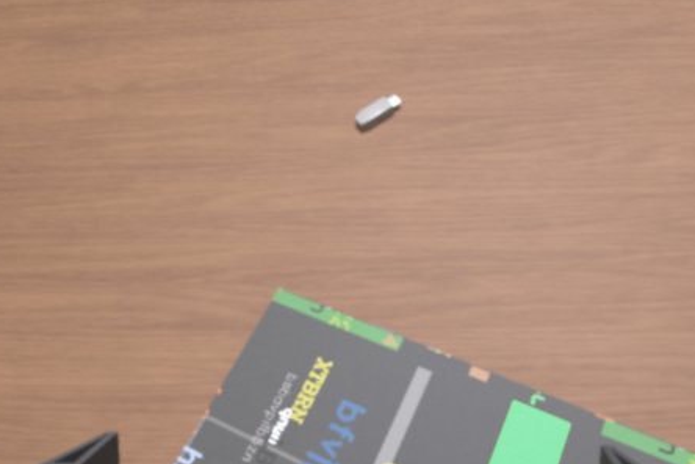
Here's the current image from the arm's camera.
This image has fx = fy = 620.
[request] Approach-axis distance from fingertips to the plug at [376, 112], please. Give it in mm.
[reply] 285 millimetres
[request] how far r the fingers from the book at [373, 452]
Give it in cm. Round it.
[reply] 15 centimetres
